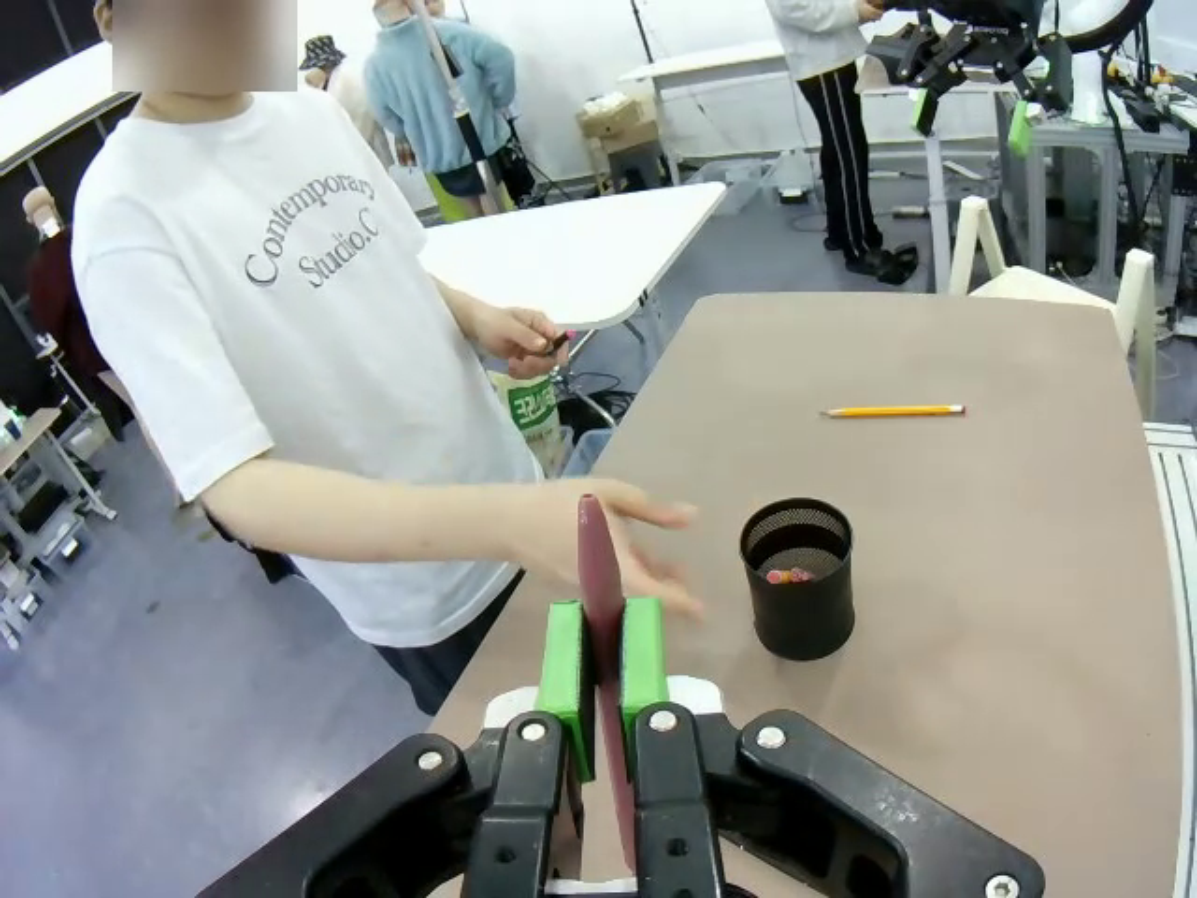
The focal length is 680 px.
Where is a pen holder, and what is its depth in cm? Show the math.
Pixel: (795, 541)
Endpoints: (749, 581), (850, 578)
Size in the image = sqrt((850 - 749)^2 + (581 - 578)^2) = 101 px
Actual size ≈ 7.3 cm
Depth = focal length * actual size / size in the image = 680 * 7.3 / 101 = 49.1 cm
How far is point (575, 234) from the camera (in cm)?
135.8
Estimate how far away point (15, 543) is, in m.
3.21
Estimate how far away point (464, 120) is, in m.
1.79
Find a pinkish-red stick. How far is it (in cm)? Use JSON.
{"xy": [595, 552], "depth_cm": 14.2}
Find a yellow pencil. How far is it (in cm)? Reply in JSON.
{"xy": [883, 410], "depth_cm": 68.8}
